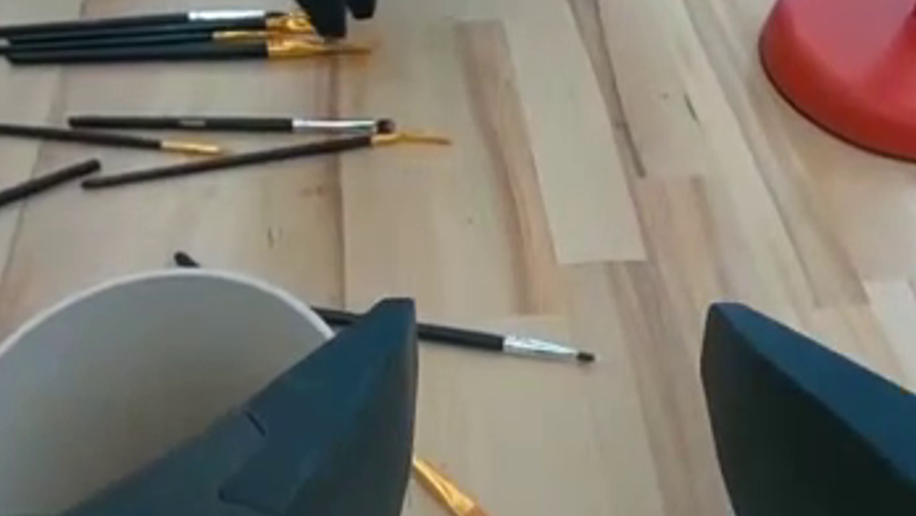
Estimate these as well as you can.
For the cup, give the up-or-down offset from the gripper's boresight in the wrist image. Answer in a sentence. In the wrist camera image, the vertical offset of the cup from the gripper's pointing line is 6 centimeters down.
how far sideways is the cup from the tool tip
Answer in a sentence. I need to move sideways to line up with the cup, and the move is 11 centimeters left.
Tool tip moves 17 centimeters along its heading. Still short of the cup afterwards? (Y/N) N
